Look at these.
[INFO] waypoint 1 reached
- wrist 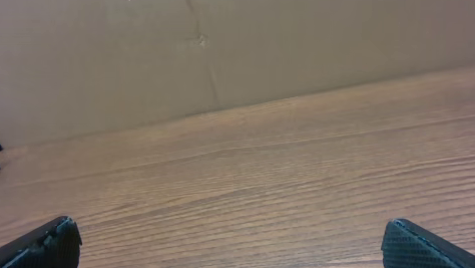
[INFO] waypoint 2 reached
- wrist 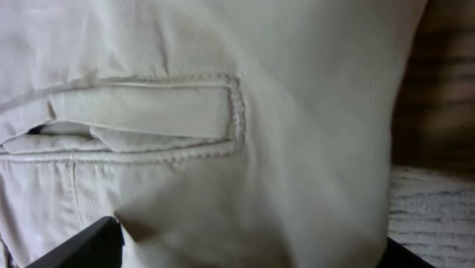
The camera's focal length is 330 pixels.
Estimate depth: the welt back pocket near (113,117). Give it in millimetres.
116mm.
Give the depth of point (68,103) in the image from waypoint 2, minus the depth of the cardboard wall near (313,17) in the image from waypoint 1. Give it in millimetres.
-432mm.
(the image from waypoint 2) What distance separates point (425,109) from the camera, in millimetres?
102mm.
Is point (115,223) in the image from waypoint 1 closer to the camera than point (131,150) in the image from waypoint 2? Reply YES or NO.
NO.
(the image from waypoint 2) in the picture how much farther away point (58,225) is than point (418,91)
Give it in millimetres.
36mm.
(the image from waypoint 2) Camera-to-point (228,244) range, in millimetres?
105mm.
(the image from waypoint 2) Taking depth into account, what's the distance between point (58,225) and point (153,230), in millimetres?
54mm.
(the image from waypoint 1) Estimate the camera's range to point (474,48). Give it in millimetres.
574mm.
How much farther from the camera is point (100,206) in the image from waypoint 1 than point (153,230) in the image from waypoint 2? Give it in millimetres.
345mm.
